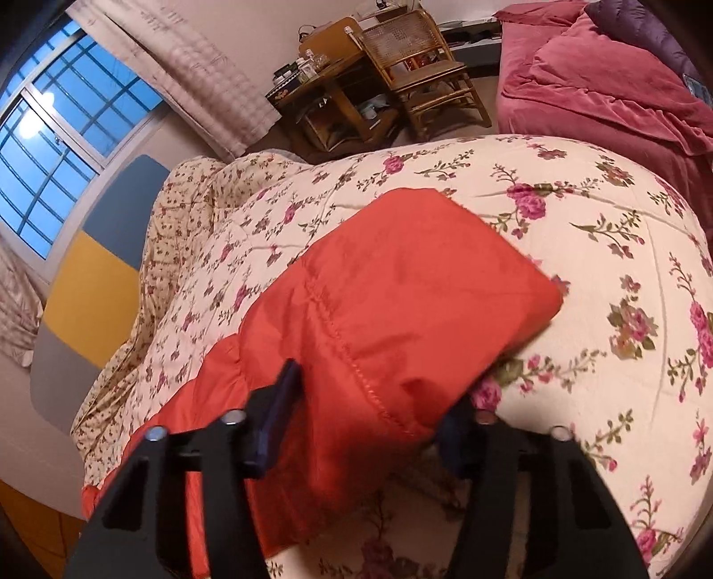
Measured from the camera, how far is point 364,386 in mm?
89

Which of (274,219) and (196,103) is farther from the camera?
(196,103)

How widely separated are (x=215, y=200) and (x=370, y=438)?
94.7cm

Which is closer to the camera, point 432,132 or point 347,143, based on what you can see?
point 432,132

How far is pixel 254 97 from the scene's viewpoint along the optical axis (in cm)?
96.9

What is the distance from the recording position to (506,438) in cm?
6.0

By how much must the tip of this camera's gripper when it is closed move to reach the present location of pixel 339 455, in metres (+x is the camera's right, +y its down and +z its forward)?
(-0.007, 0.021, -0.041)

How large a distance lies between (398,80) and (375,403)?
144.7cm

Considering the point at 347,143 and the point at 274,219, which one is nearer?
the point at 274,219

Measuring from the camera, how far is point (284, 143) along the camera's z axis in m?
1.31

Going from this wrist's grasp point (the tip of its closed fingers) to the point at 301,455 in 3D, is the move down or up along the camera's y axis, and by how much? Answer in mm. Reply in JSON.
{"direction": "down", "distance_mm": 27}

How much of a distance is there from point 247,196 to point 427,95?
102.3cm

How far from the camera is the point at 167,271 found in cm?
78.1

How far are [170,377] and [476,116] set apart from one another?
4.674 feet

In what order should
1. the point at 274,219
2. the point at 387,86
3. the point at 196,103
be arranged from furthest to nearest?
the point at 387,86, the point at 196,103, the point at 274,219

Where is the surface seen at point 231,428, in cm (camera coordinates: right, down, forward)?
(-3.7, 3.9, 6.9)

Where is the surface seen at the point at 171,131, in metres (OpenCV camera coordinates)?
(-0.888, -0.808, 0.907)

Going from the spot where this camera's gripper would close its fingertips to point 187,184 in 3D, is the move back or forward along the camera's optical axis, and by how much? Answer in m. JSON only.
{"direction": "forward", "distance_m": 0.644}

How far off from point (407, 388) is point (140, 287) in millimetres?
981

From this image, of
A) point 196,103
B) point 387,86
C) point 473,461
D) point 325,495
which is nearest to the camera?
point 473,461

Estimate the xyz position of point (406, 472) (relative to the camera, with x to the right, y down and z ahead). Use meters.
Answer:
(0.024, 0.083, 0.111)

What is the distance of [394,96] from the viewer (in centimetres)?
98.6

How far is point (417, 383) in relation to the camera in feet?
0.28

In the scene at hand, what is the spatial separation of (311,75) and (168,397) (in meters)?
1.54

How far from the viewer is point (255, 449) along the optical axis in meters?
0.07

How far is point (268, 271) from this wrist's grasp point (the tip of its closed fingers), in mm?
179

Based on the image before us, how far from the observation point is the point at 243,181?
26.02 inches
